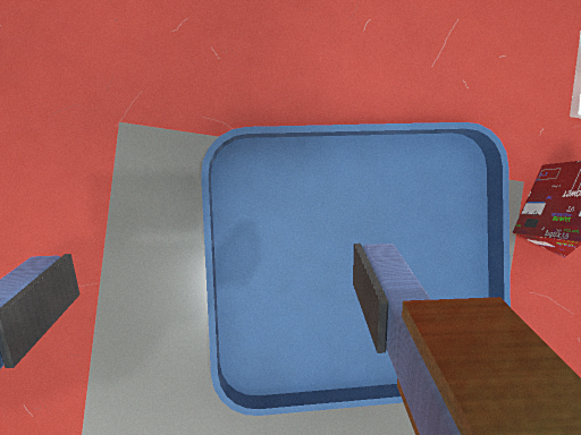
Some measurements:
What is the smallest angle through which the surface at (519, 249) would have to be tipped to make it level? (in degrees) 2
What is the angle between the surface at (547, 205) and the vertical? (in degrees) 0
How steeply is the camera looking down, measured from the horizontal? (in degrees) 84
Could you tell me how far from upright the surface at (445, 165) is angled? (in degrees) 90
